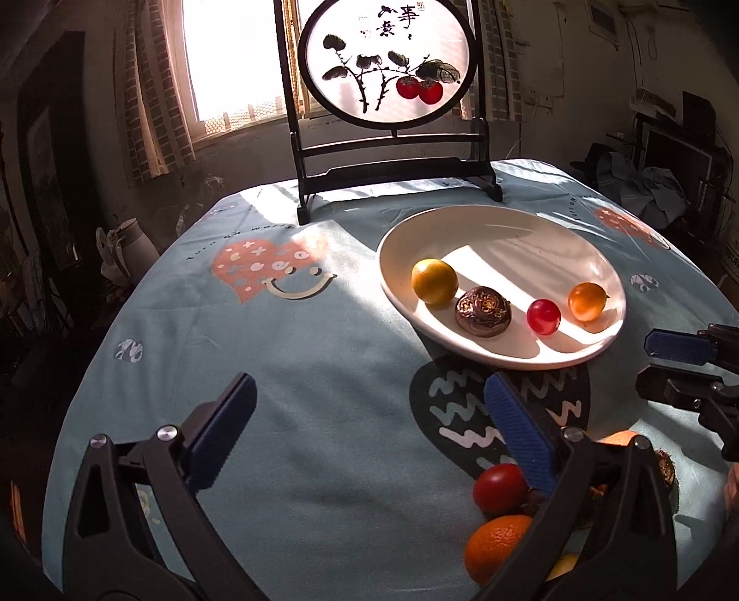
Answer true or false: the yellow-green fruit at [434, 282] is to the right of the orange fruit at [586, 299].
false
If the orange fruit at [586, 299] were nudged away from the picture's centre line, which way would it travel, right or left?
right
Using top-left origin pixel coordinates, which of the orange fruit at [586, 299] or the small red fruit at [406, 86] has the maximum vertical coordinate?
the orange fruit
